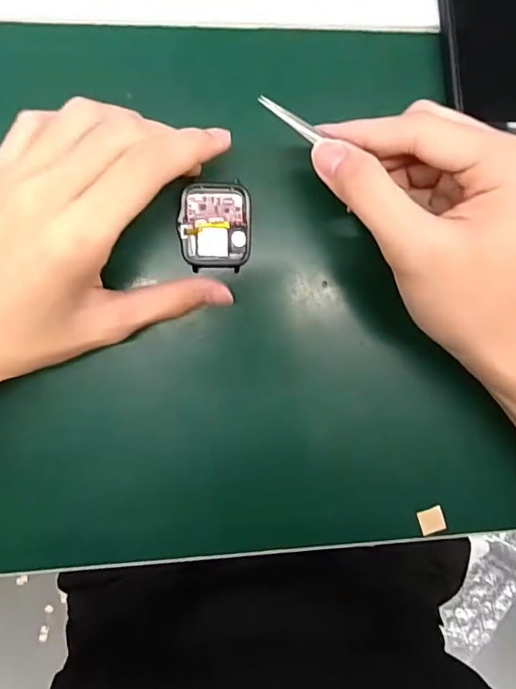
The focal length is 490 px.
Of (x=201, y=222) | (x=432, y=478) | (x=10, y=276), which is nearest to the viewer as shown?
(x=10, y=276)

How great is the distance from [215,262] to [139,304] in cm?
5.1

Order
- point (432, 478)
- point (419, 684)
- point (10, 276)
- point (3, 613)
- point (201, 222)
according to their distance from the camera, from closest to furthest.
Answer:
point (10, 276)
point (201, 222)
point (432, 478)
point (419, 684)
point (3, 613)

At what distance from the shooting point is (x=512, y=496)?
0.310 meters

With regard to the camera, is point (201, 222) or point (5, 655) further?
point (5, 655)

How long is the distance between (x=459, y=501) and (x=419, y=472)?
0.101 ft

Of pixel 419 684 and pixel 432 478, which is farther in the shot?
pixel 419 684

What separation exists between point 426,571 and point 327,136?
447 mm

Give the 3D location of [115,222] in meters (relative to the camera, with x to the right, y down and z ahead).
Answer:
(-0.060, -0.051, 0.209)

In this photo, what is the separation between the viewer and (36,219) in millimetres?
206

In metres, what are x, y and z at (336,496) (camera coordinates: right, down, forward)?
(0.057, 0.110, 0.354)

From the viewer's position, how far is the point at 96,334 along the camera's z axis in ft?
0.797

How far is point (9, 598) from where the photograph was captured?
1.051 metres

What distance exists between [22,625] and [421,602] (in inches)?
37.13

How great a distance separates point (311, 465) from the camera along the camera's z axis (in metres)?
0.358

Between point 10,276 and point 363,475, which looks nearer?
point 10,276

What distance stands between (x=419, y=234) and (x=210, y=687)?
1.490ft

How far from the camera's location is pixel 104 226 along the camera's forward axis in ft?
0.679

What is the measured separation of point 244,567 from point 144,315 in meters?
0.349

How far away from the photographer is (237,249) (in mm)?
274

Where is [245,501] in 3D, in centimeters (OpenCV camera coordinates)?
(-0.9, 11.4, 35.5)

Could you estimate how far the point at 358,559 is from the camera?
1.635ft

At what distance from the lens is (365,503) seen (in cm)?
34.8
